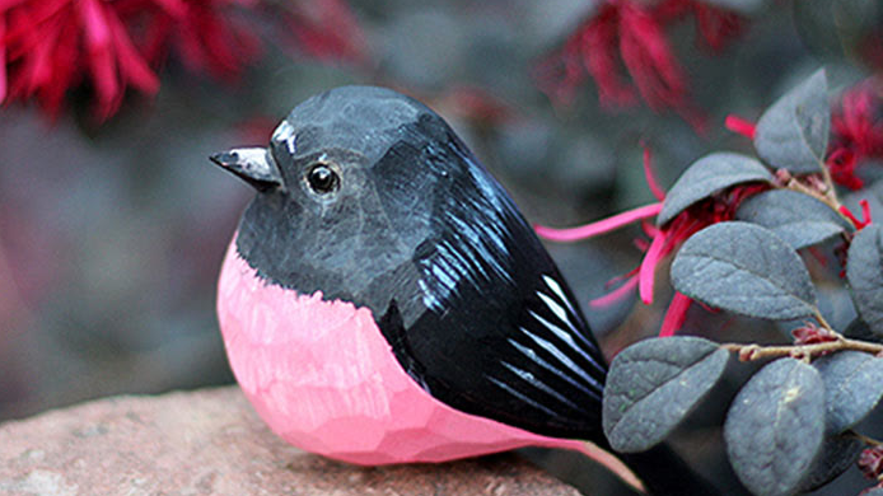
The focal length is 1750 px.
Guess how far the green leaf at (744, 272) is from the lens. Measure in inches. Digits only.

10.6

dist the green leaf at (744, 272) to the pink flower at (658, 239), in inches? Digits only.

1.0

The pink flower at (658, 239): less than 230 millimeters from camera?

No

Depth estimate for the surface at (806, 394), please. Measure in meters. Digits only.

0.254

